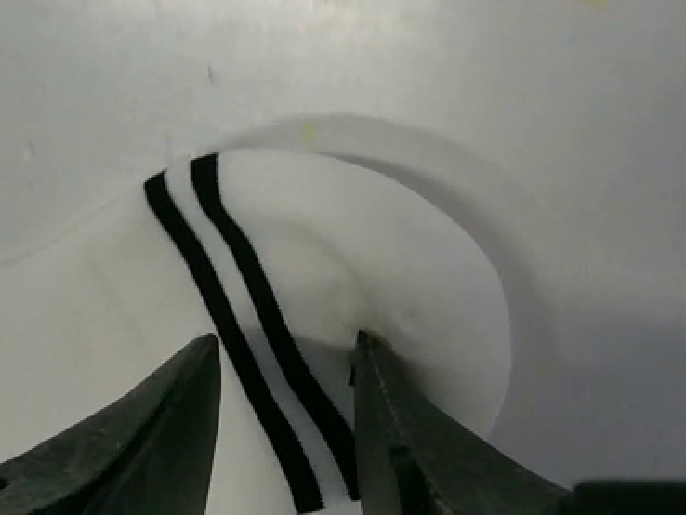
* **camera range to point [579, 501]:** 0.04 m.
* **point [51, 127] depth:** 0.16 m.
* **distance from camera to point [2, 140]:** 0.17 m.
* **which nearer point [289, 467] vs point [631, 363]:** Point [631, 363].
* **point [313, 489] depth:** 0.16 m.
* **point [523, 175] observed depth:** 0.14 m.
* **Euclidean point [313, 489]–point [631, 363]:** 0.07 m.
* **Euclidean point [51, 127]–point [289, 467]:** 0.09 m.
